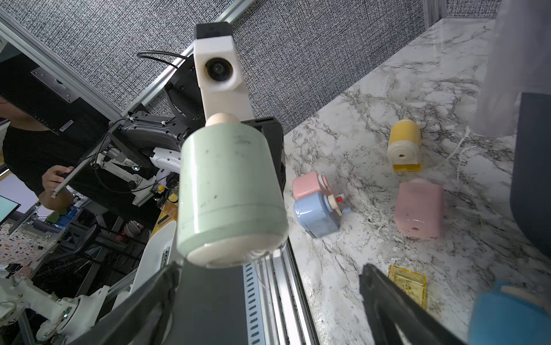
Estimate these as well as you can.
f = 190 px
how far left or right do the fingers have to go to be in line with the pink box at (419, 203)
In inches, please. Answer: right by 8.6 in
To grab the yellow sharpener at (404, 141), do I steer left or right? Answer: right
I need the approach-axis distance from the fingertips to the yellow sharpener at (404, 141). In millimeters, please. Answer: 267 mm
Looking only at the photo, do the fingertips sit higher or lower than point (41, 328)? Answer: higher
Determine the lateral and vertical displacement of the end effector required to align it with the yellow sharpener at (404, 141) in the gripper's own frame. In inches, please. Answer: right by 9.5 in, then down by 1.1 in
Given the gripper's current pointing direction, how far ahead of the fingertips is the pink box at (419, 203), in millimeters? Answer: 169 mm
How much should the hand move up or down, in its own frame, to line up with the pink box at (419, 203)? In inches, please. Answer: down by 3.2 in
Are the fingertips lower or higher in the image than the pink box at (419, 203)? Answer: lower
